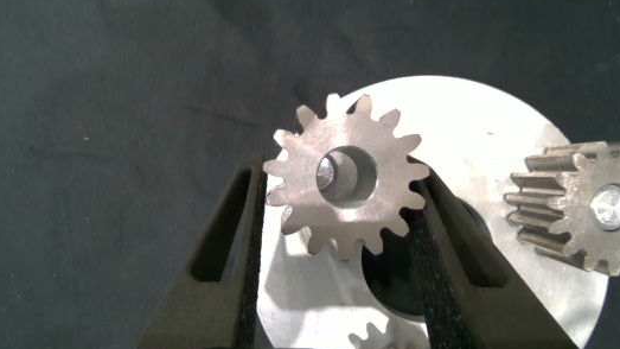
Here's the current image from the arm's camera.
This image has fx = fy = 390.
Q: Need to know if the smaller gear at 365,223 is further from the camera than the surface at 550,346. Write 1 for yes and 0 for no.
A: 1
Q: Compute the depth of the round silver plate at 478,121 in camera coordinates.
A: around 6.1in
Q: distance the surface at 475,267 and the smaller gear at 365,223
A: around 1.1in
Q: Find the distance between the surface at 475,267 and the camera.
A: around 3.4in
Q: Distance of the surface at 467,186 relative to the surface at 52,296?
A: around 7.0in
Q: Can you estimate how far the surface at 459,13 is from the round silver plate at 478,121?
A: around 1.8in
